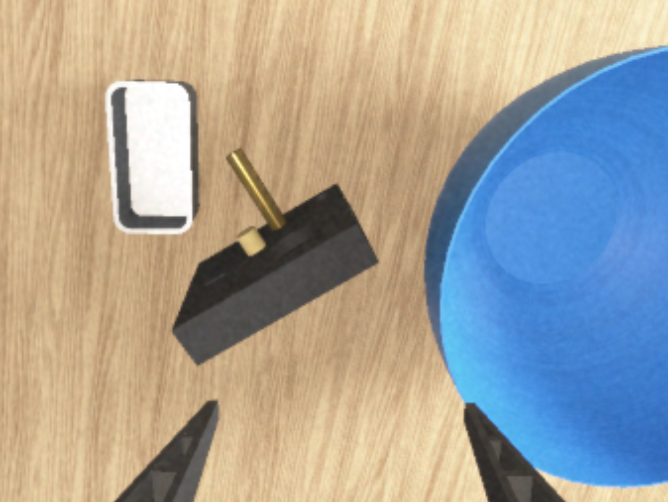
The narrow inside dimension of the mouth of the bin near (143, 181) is 4 centimetres.
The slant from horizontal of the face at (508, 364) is 56°.
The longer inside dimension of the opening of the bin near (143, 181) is 8 centimetres.
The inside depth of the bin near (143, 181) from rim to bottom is 3 centimetres.
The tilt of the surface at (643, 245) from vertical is 54°.
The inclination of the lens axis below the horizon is 70°.
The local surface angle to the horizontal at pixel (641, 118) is 45°.
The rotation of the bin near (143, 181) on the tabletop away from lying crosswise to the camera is 88°.
